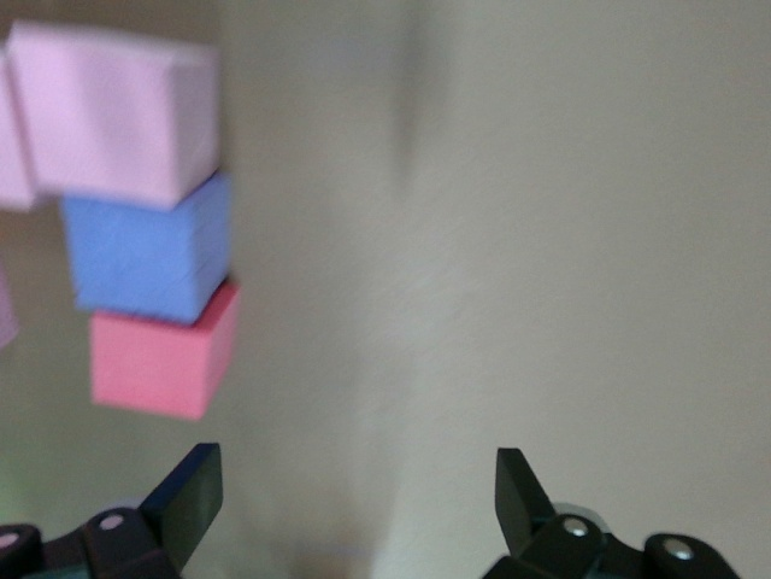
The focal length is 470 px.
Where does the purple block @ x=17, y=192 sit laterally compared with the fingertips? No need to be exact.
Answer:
left by 6 in
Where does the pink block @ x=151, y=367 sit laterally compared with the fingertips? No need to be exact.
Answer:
left by 5 in
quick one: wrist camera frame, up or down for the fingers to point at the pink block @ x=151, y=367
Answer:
up
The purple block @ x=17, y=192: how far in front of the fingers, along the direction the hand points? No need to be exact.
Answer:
roughly 2 in
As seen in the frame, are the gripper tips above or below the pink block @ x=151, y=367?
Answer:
below
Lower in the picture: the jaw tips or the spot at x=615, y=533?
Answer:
the spot at x=615, y=533
